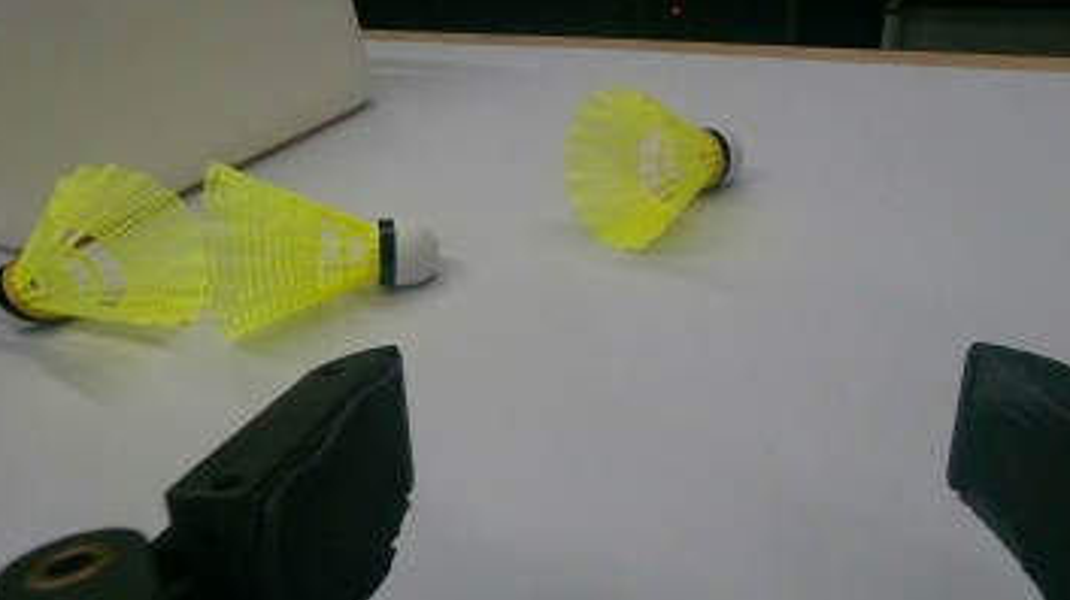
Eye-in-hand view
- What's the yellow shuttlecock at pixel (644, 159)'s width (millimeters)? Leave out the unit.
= 58
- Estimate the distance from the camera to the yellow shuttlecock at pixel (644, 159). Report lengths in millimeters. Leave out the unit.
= 300
